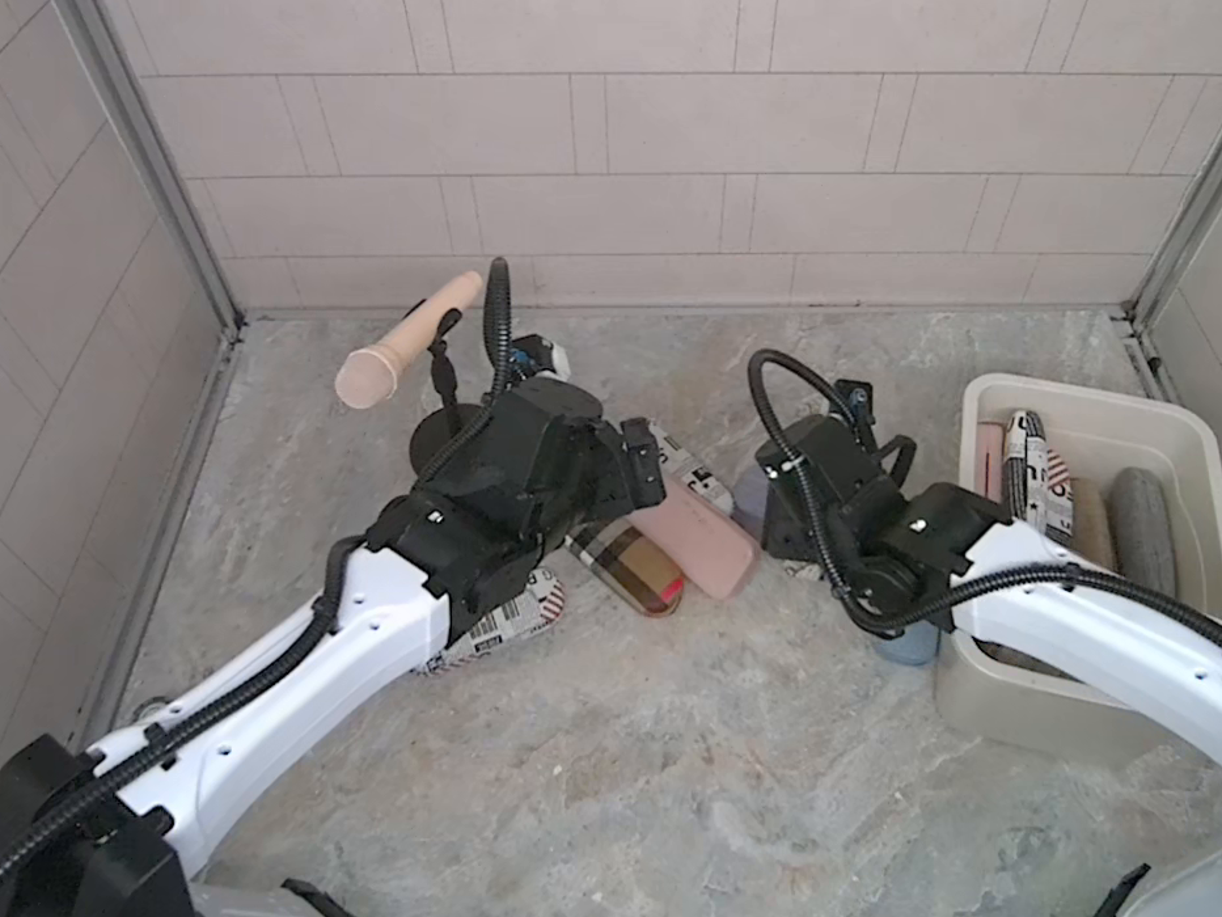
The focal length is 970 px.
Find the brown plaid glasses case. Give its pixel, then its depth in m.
(616, 548), 0.964 m
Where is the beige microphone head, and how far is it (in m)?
(368, 375), 0.824 m
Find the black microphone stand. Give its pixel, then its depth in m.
(444, 375), 0.986 m
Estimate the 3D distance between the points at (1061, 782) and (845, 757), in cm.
19.0
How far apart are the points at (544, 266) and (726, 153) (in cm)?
27.3
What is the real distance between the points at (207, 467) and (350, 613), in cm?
65.2
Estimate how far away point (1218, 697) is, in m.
0.464
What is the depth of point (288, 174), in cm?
109.3
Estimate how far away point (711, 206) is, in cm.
114.7
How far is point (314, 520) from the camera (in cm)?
102.3
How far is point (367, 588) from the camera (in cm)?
52.4
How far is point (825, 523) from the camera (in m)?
0.624
